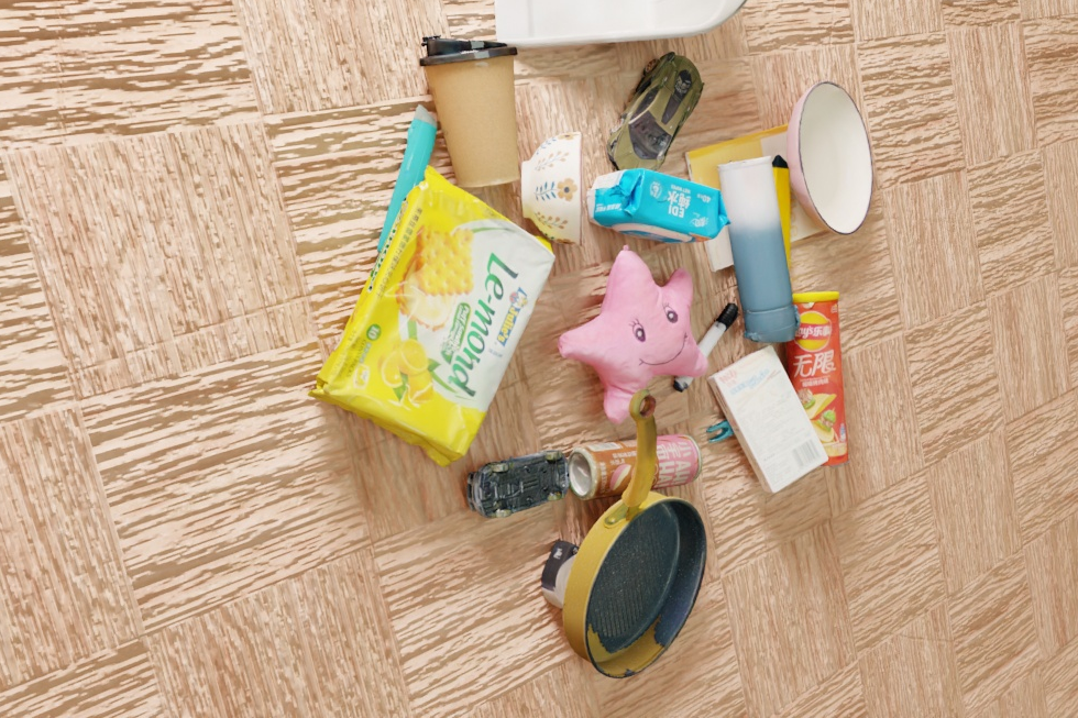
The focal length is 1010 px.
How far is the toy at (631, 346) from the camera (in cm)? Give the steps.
Edge pixels: (565, 357), (686, 269)
Physical span across the view: about 16.0 cm
Apparent span = sqrt((686 - 565)^2 + (357 - 269)^2) = 150 px
Distance = focal length * physical span / apparent span = 1010 * 16.0 / 150 = 107.7 cm
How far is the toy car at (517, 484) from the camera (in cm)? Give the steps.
Edge pixels: (466, 496), (568, 474)
Physical span across the view: about 10.6 cm
Apparent span = sqrt((568 - 466)^2 + (496 - 474)^2) = 104 px
Distance = focal length * physical span / apparent span = 1010 * 10.6 / 104 = 102.9 cm
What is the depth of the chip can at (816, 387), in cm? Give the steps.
Edge pixels: (816, 292), (827, 464)
Physical span across the view: about 21.5 cm
Apparent span = sqrt((827 - 816)^2 + (464 - 292)^2) = 172 px
Distance = focal length * physical span / apparent span = 1010 * 21.5 / 172 = 126.2 cm
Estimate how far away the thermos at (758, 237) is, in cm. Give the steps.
Edge pixels: (745, 159), (775, 342)
Physical span across the view: about 21.8 cm
Apparent span = sqrt((775 - 745)^2 + (342 - 159)^2) = 185 px
Distance = focal length * physical span / apparent span = 1010 * 21.8 / 185 = 119.0 cm
